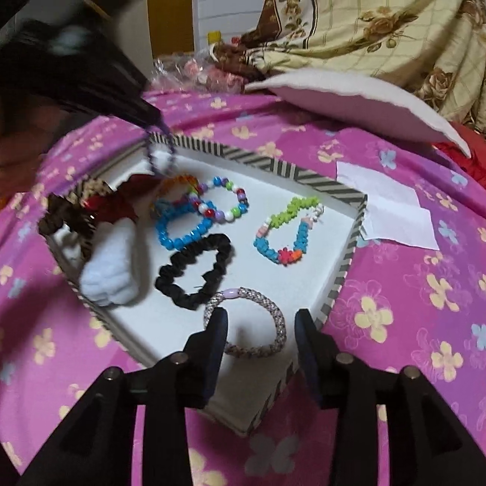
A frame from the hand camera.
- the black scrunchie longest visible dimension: 7.0 centimeters
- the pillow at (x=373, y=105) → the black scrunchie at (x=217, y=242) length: 34.7 centimeters
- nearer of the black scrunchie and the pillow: the black scrunchie
